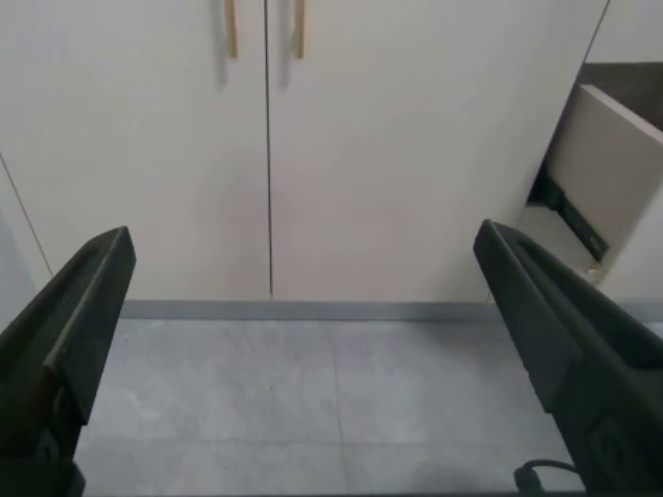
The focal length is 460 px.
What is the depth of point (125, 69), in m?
0.587
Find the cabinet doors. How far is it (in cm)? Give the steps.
Position in the image: (274, 141)
Edge pixels: (270, 151), (544, 151)
Size in pixels = 544 - 270 = 274 px
Real size ≈ 40.0 cm
Distance from the camera = focal length * real size / size in pixels = 460 * 40.0 / 274 = 67.2 cm
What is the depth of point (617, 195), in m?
0.547
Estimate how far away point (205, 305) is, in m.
0.968
